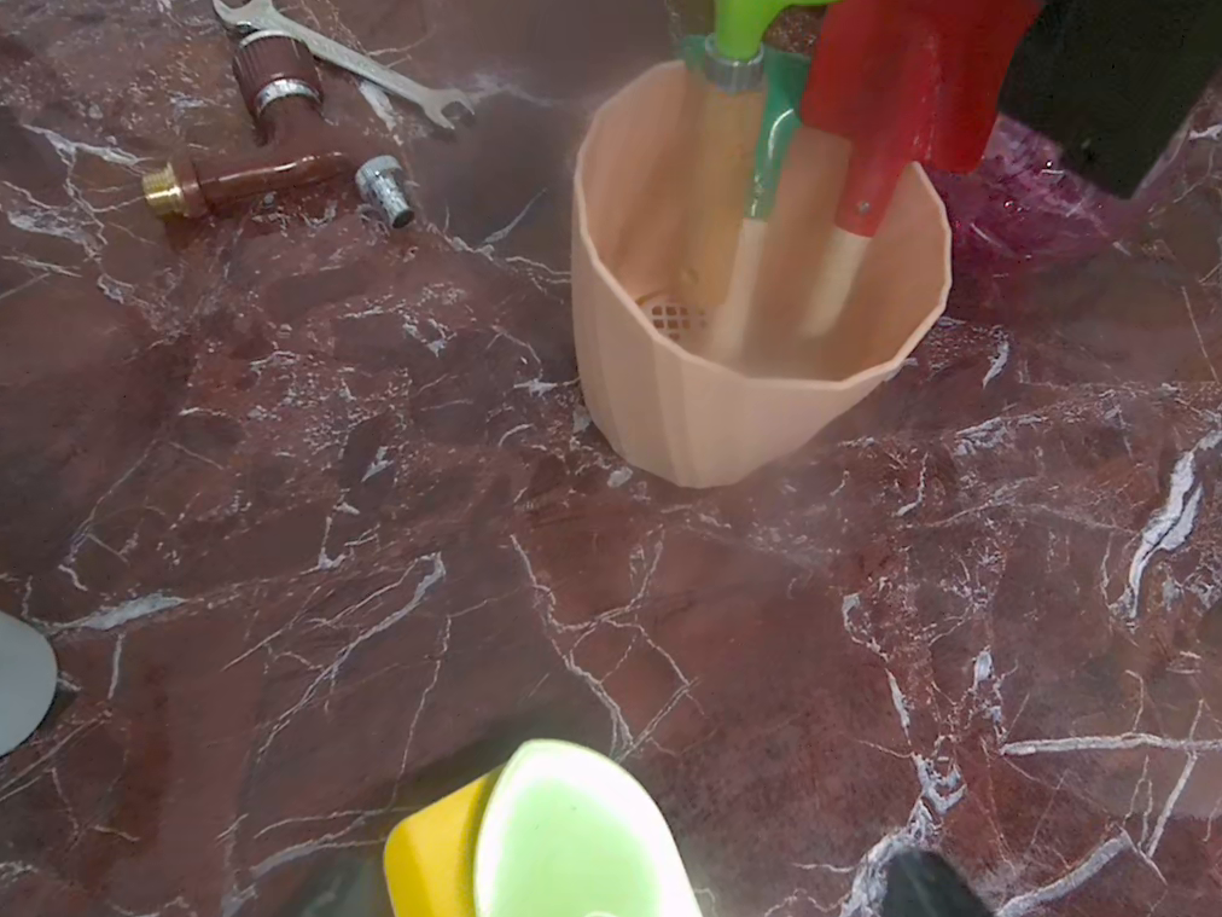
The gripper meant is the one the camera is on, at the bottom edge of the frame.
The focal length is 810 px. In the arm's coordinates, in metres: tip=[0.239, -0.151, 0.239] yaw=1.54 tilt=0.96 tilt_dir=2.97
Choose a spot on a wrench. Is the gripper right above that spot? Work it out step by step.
Wrench: pixel (374, 70)
Where the gripper would land: (507, 882)
Offset right in the picture ~ -0.094 m
Offset up in the picture ~ 0.360 m
Picture right, in the arm's axes = (cos(yaw), sin(yaw)) = (cos(1.54), sin(1.54)) = (0.031, 1.000)
Picture up, in the arm's axes = (-sin(yaw), cos(yaw)) = (-1.000, 0.031)
Move = offset right * picture right + offset up * picture up = -0.094 * (0.031, 1.000) + 0.360 * (-1.000, 0.031) = (-0.363, -0.083) m
Goal = tip + move = (0.239, -0.151) + (-0.363, -0.083) = (-0.124, -0.234) m
Length of the move = sqrt((-0.363)**2 + (-0.083)**2) = 0.372 m
Lined up (within 0.02 m)? 0.372 >= 0.02, so no
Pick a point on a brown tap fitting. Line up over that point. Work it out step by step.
Brown tap fitting: pixel (309, 150)
Where the gripper would land: (507, 882)
Offset right in the picture ~ -0.114 m
Offset up in the picture ~ 0.290 m
Picture right, in the arm's axes = (cos(yaw), sin(yaw)) = (cos(1.54), sin(1.54)) = (0.031, 1.000)
Picture up, in the arm's axes = (-sin(yaw), cos(yaw)) = (-1.000, 0.031)
Move = offset right * picture right + offset up * picture up = -0.114 * (0.031, 1.000) + 0.290 * (-1.000, 0.031) = (-0.294, -0.105) m
Goal = tip + move = (0.239, -0.151) + (-0.294, -0.105) = (-0.055, -0.256) m
Length of the move = sqrt((-0.294)**2 + (-0.105)**2) = 0.312 m
Lined up already (within 0.02 m)? 0.312 >= 0.02, so no
